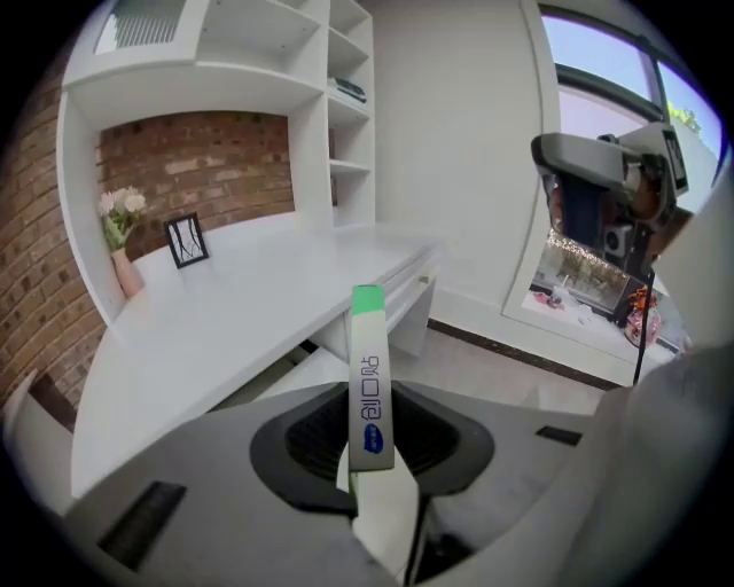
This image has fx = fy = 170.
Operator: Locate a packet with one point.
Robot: (367, 391)
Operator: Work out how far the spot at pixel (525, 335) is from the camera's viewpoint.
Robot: 78.7 centimetres.
